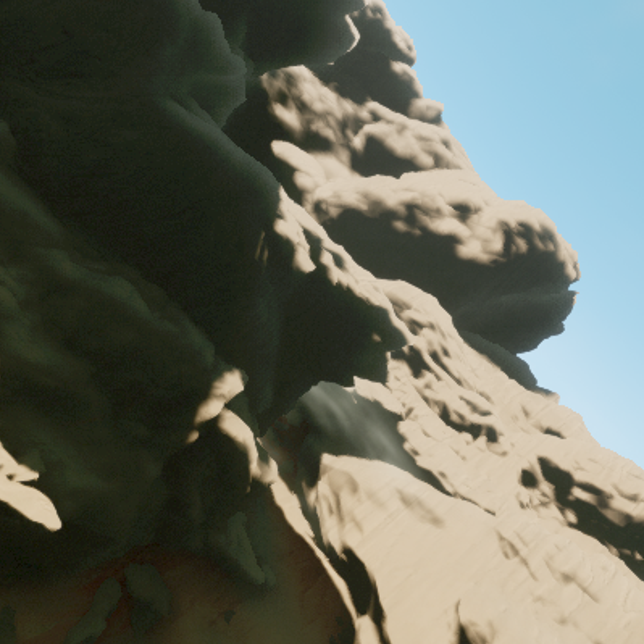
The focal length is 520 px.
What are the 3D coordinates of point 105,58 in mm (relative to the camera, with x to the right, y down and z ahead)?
(-10502, -12755, 23187)

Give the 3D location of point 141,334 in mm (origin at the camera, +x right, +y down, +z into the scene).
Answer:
(-8527, 550, 23476)

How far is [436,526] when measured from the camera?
144 feet

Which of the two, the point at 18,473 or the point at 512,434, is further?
the point at 512,434

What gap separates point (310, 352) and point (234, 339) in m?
9.43

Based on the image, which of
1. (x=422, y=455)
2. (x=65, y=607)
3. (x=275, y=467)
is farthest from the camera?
(x=422, y=455)

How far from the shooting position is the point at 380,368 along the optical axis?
43.2 metres

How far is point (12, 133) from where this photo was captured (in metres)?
22.8

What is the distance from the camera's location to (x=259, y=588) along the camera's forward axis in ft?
115

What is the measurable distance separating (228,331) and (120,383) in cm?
939

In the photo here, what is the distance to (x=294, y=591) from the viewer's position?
3819 centimetres

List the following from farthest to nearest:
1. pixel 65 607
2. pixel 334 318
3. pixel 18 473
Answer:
pixel 334 318
pixel 65 607
pixel 18 473

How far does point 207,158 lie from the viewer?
28.4 metres

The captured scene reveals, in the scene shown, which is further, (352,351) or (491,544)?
(491,544)

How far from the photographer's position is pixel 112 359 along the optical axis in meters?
21.6

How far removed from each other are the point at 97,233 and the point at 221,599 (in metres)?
22.6

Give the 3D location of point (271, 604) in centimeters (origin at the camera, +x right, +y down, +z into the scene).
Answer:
(-353, 1846, 3530)

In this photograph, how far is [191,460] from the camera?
24.9 m

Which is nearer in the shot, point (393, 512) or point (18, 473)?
point (18, 473)

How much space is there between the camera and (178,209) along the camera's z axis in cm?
2838

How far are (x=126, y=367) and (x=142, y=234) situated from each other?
8.84m

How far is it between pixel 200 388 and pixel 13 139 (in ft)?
47.6

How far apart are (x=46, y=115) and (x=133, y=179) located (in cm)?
526
